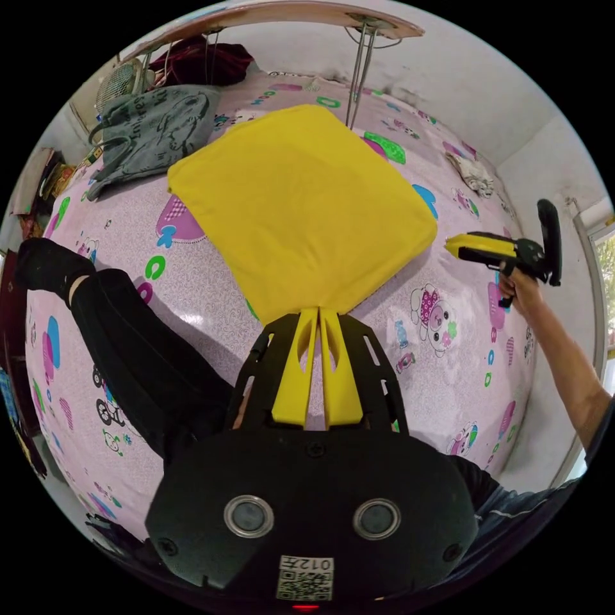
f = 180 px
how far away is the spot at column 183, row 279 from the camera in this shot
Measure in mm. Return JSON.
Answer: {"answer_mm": 206}
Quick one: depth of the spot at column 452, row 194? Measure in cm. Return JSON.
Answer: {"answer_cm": 33.3}
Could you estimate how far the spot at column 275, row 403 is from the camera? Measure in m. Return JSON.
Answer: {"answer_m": 0.066}
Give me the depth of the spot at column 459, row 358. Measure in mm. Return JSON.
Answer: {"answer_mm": 264}
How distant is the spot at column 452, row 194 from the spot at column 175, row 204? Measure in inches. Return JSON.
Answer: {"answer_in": 25.2}
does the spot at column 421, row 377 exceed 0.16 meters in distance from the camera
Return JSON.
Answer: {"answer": true}
